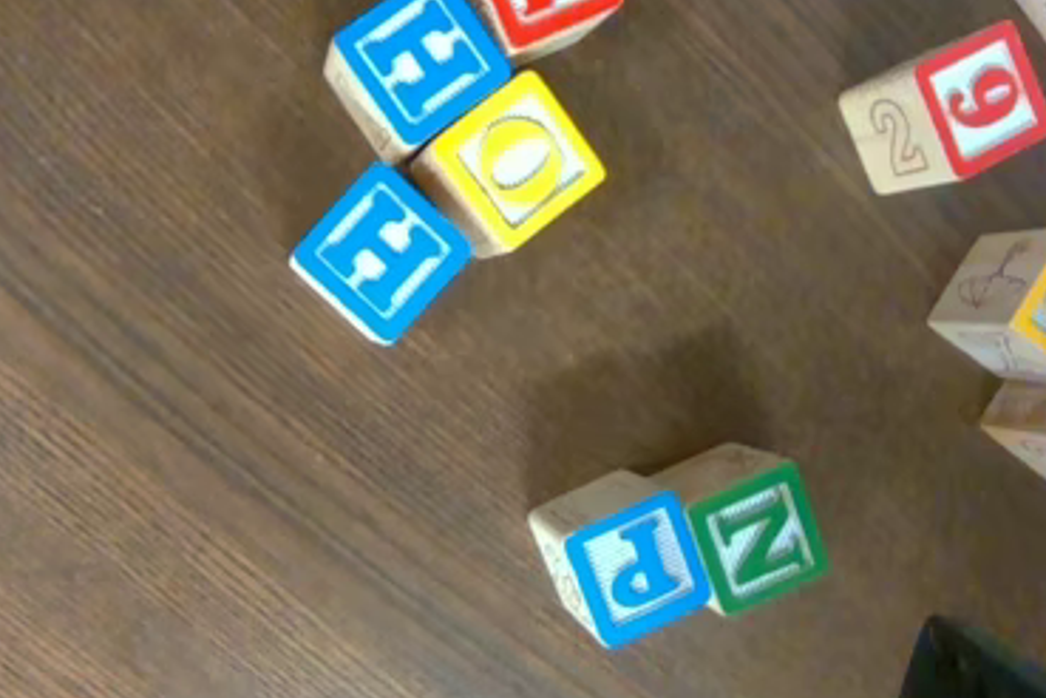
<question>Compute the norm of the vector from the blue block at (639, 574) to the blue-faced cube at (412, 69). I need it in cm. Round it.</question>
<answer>13</answer>
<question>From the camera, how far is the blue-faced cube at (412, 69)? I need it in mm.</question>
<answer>203</answer>
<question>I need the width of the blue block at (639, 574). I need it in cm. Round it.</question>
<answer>3</answer>
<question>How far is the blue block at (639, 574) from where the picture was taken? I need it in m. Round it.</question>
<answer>0.22</answer>
